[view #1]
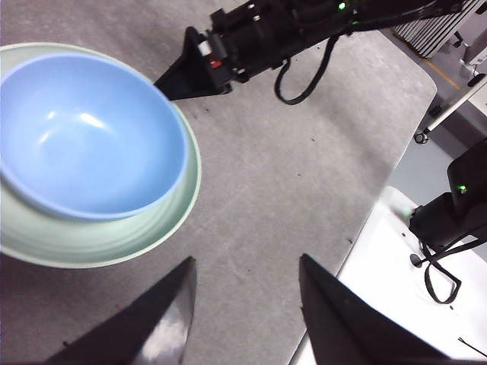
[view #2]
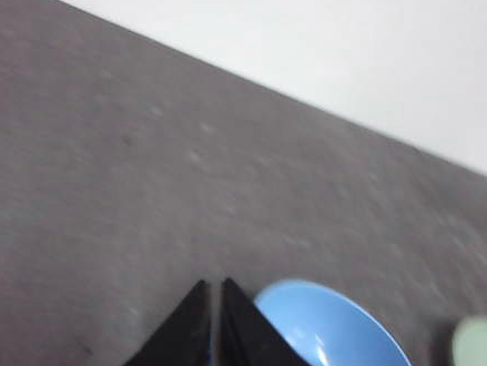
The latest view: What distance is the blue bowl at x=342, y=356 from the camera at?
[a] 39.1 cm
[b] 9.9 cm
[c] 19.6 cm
a
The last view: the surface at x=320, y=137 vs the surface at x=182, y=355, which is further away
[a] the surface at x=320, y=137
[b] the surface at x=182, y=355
a
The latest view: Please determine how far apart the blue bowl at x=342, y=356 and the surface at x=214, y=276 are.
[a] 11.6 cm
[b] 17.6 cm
a
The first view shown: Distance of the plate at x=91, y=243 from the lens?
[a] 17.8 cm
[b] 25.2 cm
b
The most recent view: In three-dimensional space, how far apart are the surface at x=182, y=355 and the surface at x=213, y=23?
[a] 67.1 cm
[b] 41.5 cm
a
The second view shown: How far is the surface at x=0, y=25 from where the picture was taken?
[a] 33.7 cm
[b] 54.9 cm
b
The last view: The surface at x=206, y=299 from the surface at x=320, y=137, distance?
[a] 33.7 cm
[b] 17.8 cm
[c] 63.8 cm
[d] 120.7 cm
c
